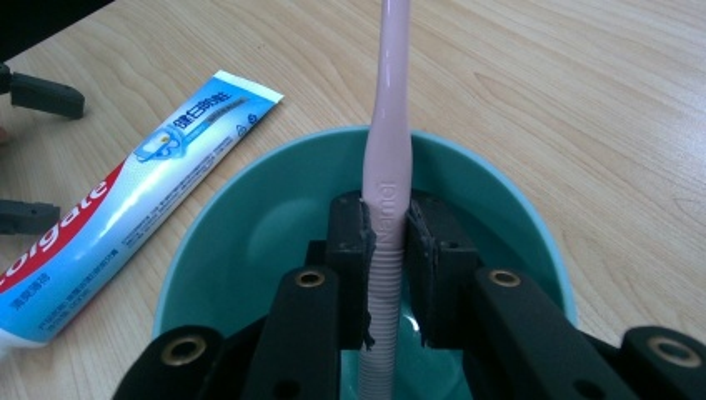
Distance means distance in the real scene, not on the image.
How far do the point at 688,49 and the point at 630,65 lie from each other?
0.035m

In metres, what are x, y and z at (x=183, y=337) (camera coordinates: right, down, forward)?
(-0.028, 0.023, 0.059)

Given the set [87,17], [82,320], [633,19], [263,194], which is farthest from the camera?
[87,17]

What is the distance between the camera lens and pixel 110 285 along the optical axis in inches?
7.87

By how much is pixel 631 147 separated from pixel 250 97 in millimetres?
224

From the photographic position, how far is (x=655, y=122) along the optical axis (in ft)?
0.641

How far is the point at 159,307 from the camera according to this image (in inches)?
2.99

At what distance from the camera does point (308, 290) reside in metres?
0.067

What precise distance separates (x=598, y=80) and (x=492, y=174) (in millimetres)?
186

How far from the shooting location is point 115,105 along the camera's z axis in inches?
10.77

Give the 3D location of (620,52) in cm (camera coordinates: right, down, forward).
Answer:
(16.5, -9.1, 22.2)

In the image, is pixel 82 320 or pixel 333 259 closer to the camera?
pixel 333 259

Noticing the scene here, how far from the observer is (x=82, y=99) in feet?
0.859

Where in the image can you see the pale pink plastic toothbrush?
[388, 157]

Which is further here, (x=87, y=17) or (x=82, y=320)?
(x=87, y=17)

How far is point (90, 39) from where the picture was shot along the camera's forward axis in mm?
323

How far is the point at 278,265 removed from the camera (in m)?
0.107

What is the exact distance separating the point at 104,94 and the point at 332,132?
0.273m
